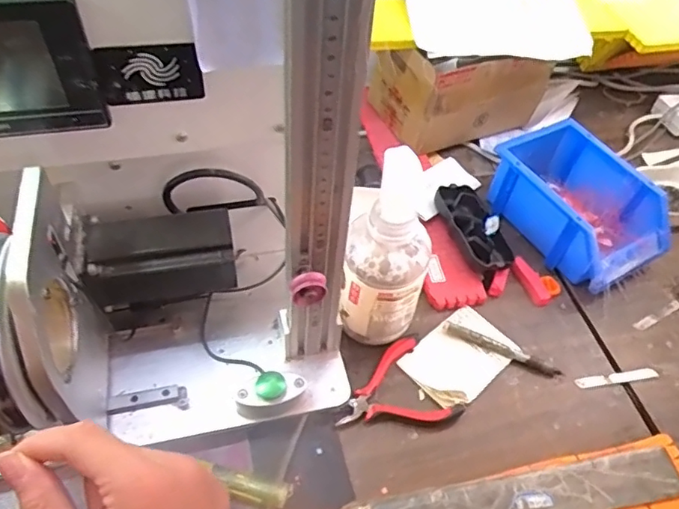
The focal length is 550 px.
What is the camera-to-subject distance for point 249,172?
45.5cm

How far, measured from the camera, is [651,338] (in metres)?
0.56

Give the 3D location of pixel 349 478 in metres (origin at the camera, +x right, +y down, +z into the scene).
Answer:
(0.009, 0.186, 0.459)

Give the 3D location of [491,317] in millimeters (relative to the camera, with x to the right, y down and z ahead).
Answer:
(154, 64, 560)

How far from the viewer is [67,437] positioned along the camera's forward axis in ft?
0.82

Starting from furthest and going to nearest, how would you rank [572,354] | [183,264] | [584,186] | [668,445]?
[584,186] → [572,354] → [668,445] → [183,264]

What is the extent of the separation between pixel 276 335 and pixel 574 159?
410 mm

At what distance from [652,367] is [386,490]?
292mm

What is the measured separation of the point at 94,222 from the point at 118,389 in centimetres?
13.9

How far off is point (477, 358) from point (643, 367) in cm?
16.3

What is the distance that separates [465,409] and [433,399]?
29 millimetres

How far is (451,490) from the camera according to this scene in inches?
17.23

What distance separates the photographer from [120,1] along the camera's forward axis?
282 millimetres

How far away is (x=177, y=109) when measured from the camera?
36.2 cm

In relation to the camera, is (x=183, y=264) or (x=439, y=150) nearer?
(x=183, y=264)

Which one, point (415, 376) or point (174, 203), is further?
point (415, 376)

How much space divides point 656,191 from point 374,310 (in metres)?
0.35

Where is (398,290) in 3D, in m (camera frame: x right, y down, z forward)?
(0.048, 0.029, 0.453)

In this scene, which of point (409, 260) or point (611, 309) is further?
point (611, 309)

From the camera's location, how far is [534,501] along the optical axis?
434mm

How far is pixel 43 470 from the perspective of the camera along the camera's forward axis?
25.1 cm

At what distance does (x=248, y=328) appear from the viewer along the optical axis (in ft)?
1.66

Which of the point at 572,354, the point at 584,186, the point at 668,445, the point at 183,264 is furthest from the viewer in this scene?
the point at 584,186
